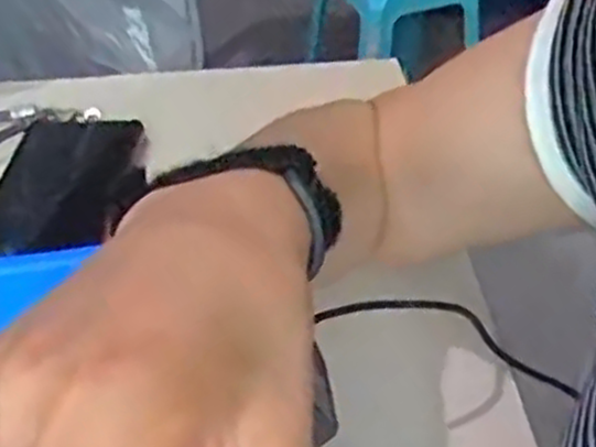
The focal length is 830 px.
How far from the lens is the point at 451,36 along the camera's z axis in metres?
1.820

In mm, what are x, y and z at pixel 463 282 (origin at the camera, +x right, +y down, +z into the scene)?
(84, 31, 429)

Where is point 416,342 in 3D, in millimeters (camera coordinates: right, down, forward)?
(59, 60, 418)

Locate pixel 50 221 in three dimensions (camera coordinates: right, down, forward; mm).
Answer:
(-155, -1, 517)

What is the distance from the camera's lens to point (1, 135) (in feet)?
1.825

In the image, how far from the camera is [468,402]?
37.6cm

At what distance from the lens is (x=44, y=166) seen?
52.4cm

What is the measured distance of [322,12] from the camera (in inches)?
75.26

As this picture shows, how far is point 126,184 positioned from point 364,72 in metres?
0.223

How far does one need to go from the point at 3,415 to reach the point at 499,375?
0.886ft

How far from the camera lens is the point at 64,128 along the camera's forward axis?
0.558 meters

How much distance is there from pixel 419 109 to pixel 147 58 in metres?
0.366

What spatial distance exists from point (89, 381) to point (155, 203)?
0.091m

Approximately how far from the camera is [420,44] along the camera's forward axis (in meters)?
1.774

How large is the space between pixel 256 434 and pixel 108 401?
0.041 meters

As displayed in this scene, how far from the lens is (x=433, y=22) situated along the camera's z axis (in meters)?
1.767

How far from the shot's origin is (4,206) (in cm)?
50.1
